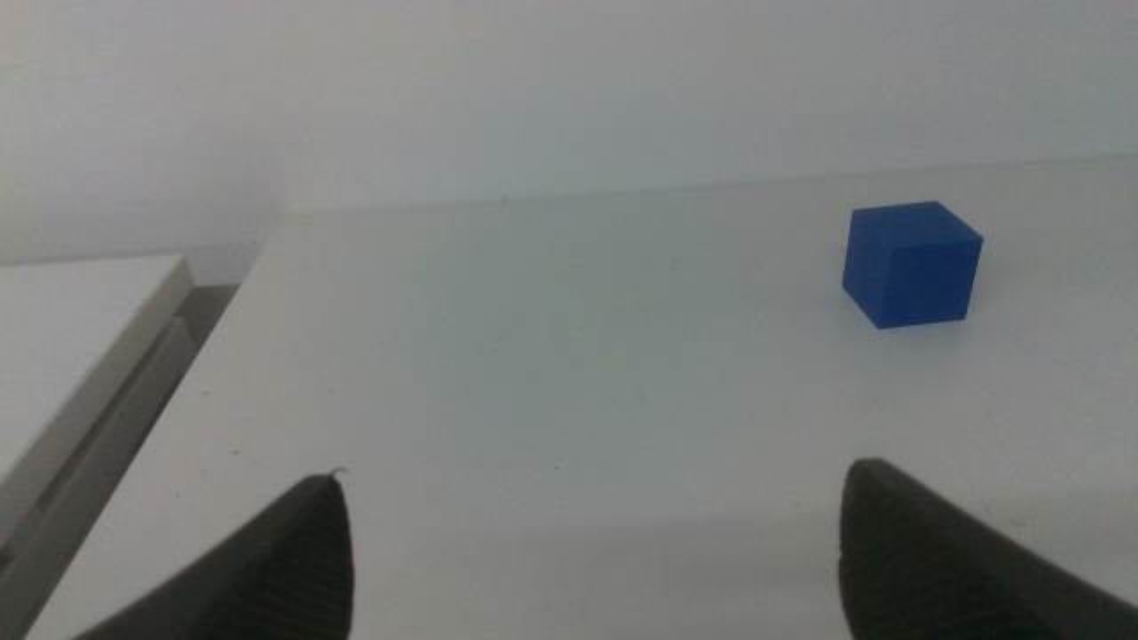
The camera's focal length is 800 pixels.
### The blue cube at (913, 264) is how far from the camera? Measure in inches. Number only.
16.4

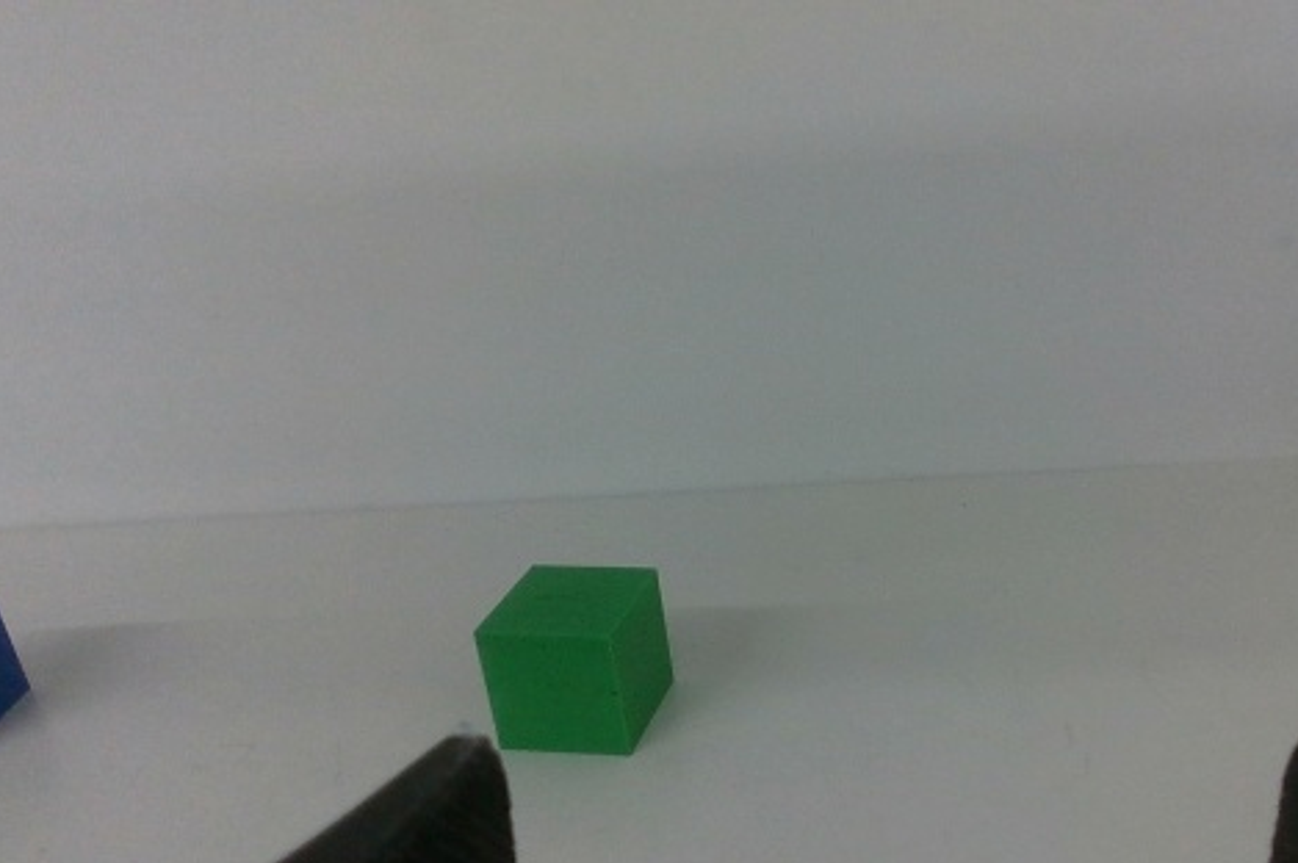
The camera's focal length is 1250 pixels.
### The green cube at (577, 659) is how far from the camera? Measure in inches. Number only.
17.5

